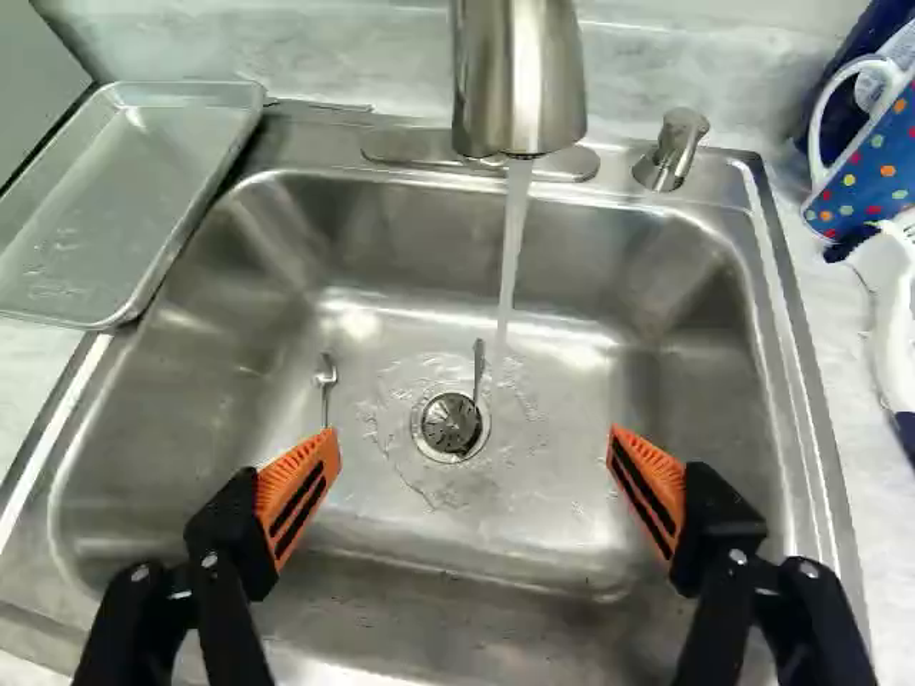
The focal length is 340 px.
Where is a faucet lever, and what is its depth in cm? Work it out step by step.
Position in the image: (674, 150)
Edge pixels: (656, 141), (691, 161)
Apparent size = √((691 − 656)² + (161 − 141)²) = 40 px
True size ≈ 3.9 cm
Depth = focal length × true size ÷ apparent size = 340 × 3.9 ÷ 40 = 33.1 cm
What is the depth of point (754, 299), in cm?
31.0
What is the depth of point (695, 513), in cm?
11.2
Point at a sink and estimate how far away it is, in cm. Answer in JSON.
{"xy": [572, 502], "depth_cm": 43.8}
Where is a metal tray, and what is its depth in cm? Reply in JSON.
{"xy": [120, 199], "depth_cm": 35.7}
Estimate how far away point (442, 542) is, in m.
0.422
